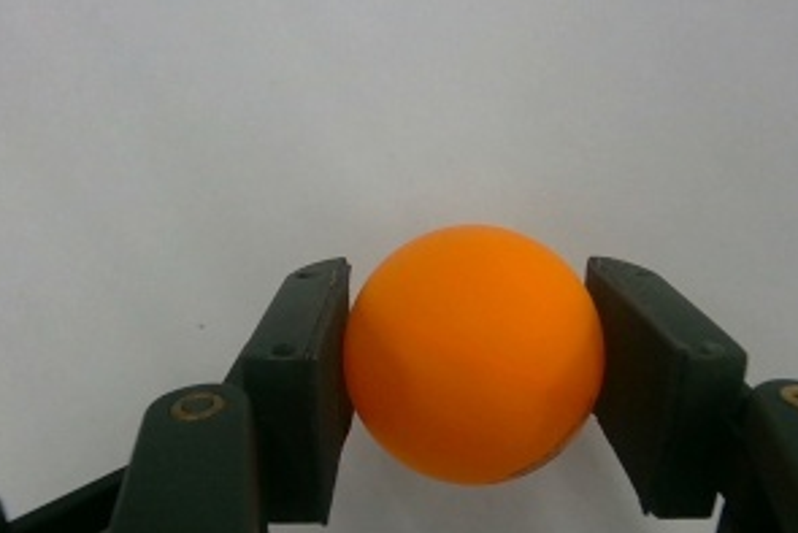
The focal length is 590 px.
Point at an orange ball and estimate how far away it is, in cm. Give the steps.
Location: (472, 339)
Edges: (382, 263), (564, 445)
Size in pixels = √((564 - 382)² + (445 - 263)²) = 257 px
Real size ≈ 4.1 cm
Distance from the camera = focal length · real size / size in pixels = 590 · 4.1 / 257 = 9.4 cm
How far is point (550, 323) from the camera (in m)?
0.089
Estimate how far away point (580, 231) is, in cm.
13.4
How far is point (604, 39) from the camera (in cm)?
13.6
